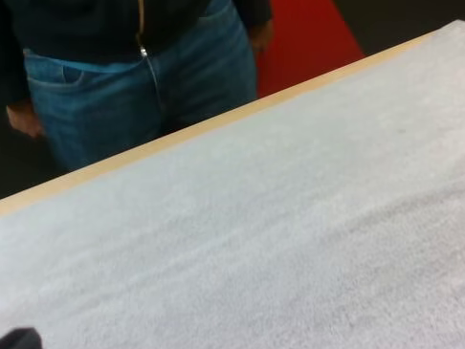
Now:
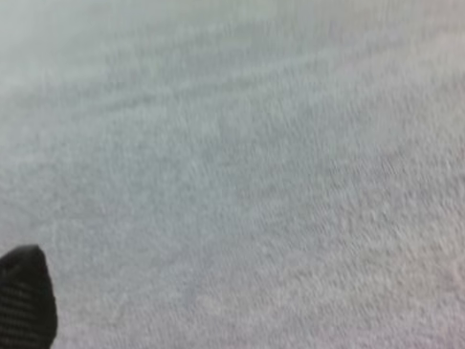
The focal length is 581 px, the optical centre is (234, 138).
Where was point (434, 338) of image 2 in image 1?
out of view
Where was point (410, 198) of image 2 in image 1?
[309, 332]
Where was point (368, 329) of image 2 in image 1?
out of view
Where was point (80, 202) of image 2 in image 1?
out of view
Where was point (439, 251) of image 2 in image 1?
out of view
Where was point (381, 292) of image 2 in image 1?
out of view
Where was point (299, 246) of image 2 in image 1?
out of view
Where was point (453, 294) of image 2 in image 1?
out of view
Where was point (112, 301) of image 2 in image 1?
out of view
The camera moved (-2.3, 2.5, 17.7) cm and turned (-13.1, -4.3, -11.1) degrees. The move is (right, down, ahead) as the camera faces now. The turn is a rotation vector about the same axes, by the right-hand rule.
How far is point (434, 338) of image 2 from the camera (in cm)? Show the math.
Match in image 1: out of view, so can't triangulate
Depth ≈ 28.6 cm
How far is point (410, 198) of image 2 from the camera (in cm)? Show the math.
Match in image 1: (309, 332)
Lens distortion: small
Corrected for the turn = (309, 332) rotated by (13.1, 4.3, 11.1) degrees = (324, 209)
Parallax in x = 324 - 410 = -86 px
Pixels from centre = 324 - 234 = 90 px
Depth = (focal length × move right - pixels from centre × move ahead) / parallax = (581 × (-2.3) - 90 × 17.7) / (-86) = (-1336.3 - 1593) / (-86) = -2929.3 / (-86) = 34.1 cm
